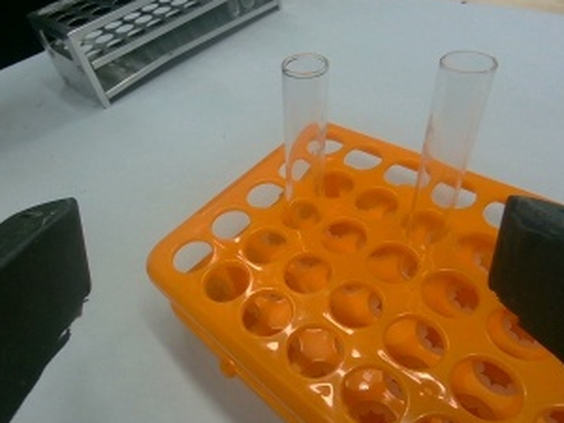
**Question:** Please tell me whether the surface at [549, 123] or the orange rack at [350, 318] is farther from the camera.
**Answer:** The surface at [549, 123]

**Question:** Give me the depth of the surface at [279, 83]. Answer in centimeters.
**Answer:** 36.0 cm

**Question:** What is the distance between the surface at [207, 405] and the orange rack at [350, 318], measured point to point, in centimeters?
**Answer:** 7.9 cm

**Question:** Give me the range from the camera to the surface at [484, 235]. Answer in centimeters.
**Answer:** 15.7 cm

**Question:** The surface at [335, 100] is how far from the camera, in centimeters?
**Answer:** 32.7 cm

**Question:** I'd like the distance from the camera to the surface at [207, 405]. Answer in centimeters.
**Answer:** 17.5 cm

